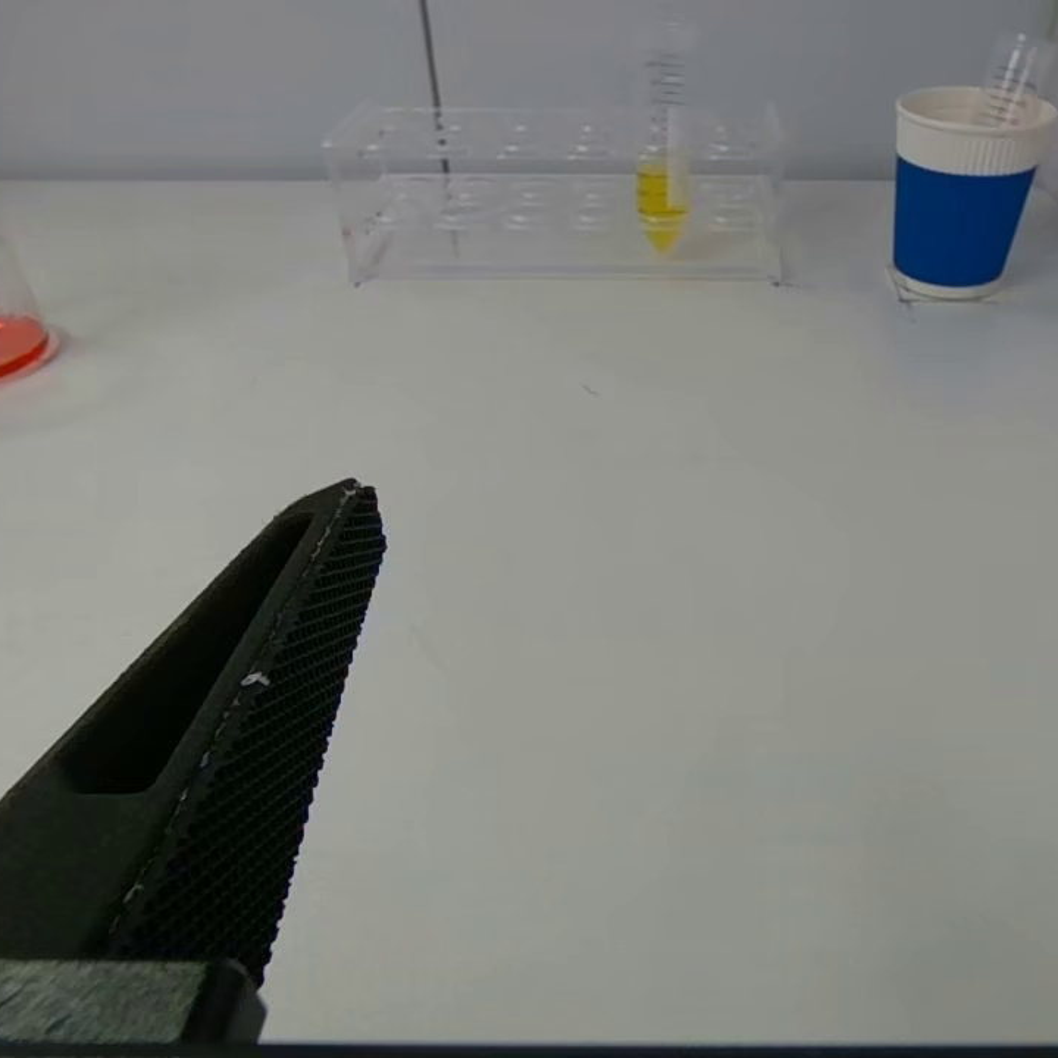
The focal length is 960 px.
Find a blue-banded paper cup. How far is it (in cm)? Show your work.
Location: (964, 163)
Edges: (971, 298), (977, 89)
Span in the image = sqrt((977 - 971)**2 + (298 - 89)**2) = 209 px
Physical span ~ 10.6 cm
Depth = focal length * physical span / span in the image = 960 * 10.6 / 209 = 48.7 cm
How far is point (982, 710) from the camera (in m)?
0.28
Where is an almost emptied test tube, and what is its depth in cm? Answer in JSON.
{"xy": [657, 105], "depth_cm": 63.8}
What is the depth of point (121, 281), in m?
0.53
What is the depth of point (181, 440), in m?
0.40
